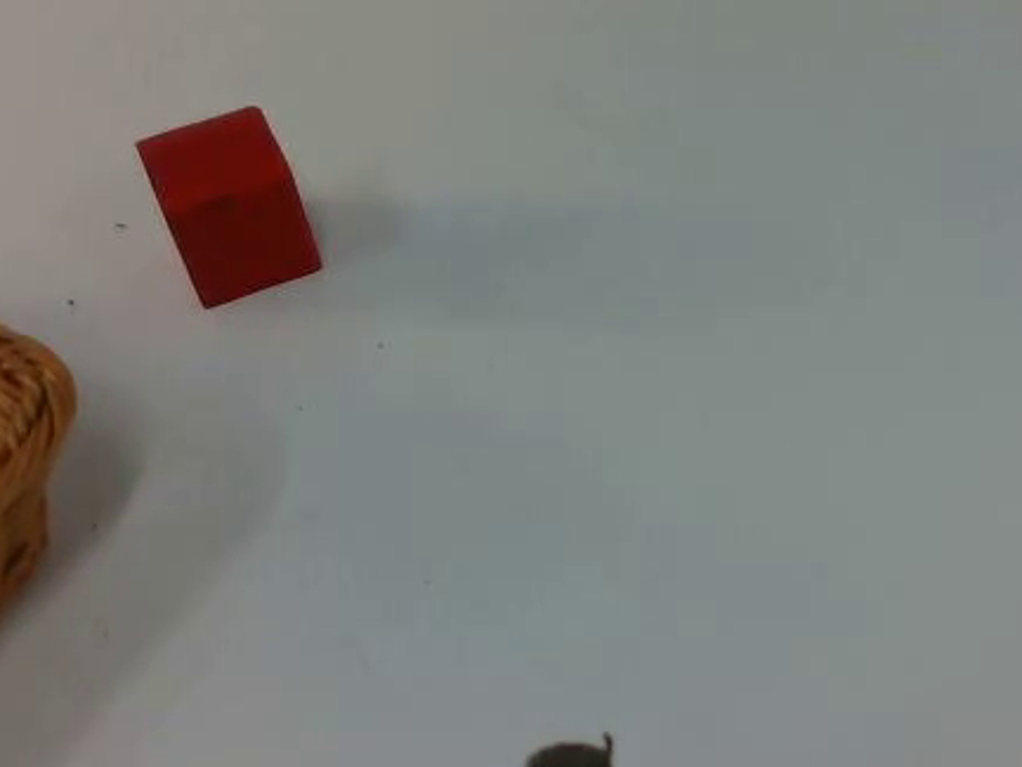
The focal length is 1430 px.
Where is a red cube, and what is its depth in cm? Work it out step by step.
Location: (225, 206)
Edge pixels: (200, 120), (260, 289)
Span in pixels = sqrt((260 - 200)^2 + (289 - 120)^2) = 179 px
Physical span ≈ 6.7 cm
Depth = focal length * physical span / span in pixels = 1430 * 6.7 / 179 = 53.5 cm
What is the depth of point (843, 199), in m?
0.59
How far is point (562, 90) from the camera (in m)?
0.64
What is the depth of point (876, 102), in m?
0.63
